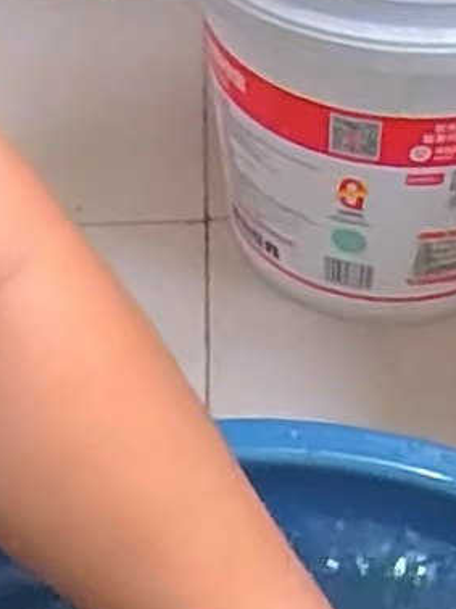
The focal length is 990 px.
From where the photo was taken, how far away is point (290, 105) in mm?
545

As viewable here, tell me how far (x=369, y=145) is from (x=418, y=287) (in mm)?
127

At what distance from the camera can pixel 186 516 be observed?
0.31m

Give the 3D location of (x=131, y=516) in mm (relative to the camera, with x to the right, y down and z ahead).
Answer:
(-29, 65, 305)

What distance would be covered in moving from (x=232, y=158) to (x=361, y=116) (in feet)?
0.46

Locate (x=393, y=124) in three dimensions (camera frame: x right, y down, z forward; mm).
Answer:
(88, -96, 521)

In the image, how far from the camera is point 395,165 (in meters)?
0.55

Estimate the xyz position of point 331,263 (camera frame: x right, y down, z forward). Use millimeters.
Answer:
(66, -26, 627)

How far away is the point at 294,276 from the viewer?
65.5 centimetres

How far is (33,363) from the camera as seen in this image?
0.940 ft

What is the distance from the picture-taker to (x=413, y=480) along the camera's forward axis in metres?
0.41

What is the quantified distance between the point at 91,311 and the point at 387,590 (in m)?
0.19

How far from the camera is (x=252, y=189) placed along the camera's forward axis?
62.7 centimetres

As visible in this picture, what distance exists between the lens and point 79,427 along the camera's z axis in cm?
29.5

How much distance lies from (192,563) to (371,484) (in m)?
0.13

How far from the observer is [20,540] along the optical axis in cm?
31.5
